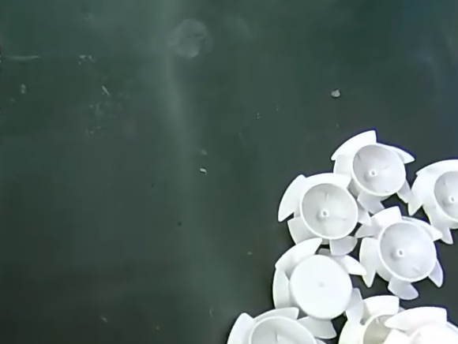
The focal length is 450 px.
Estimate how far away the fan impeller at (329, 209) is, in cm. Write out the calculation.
Edge pixels: (277, 216), (370, 216)
Physical size ≈ 4.4 cm
Size in pixels = 370 - 277 = 93 px
Depth = focal length * physical size / size in pixels = 450 * 4.4 / 93 = 21.3 cm
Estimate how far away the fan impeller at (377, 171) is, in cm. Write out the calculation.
Edge pixels: (352, 136), (406, 202)
Physical size ≈ 4.3 cm
Size in pixels = sqrt((406 - 352)^2 + (202 - 136)^2) = 85 px
Depth = focal length * physical size / size in pixels = 450 * 4.3 / 85 = 22.8 cm
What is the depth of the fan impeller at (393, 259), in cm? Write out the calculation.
Edge pixels: (398, 207), (398, 297)
Physical size ≈ 4.3 cm
Size in pixels = 297 - 207 = 90 px
Depth = focal length * physical size / size in pixels = 450 * 4.3 / 90 = 21.5 cm
